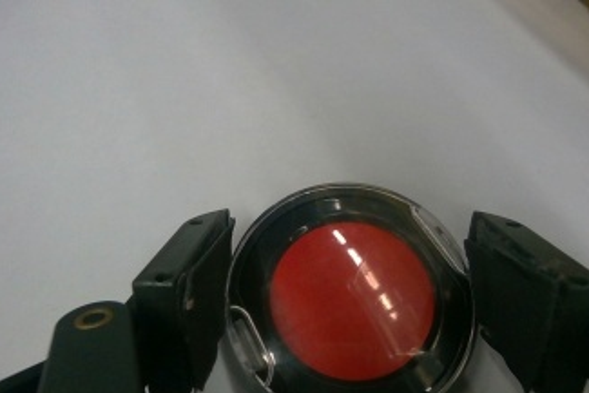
Is the red disc small enough across to fit a 20 millimetres opening?
1) No
2) Yes
1
